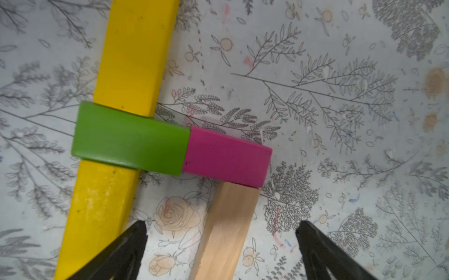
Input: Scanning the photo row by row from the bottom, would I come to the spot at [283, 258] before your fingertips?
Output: Yes.
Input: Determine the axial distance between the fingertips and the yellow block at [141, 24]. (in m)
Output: Roughly 0.040 m.
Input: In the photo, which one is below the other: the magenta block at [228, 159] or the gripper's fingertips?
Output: The gripper's fingertips.
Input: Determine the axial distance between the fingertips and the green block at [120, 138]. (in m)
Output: Roughly 0.019 m.
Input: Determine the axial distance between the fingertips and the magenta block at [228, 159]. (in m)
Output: Roughly 0.029 m.
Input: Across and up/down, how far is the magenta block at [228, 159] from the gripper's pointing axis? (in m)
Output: Right by 0.003 m; up by 0.028 m.
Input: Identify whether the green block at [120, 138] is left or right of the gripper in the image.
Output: Left.
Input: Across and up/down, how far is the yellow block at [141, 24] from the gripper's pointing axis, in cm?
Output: Left by 4.5 cm; up by 10.2 cm.
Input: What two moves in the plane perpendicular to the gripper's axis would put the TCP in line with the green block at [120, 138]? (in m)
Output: Left by 0.060 m; up by 0.048 m.
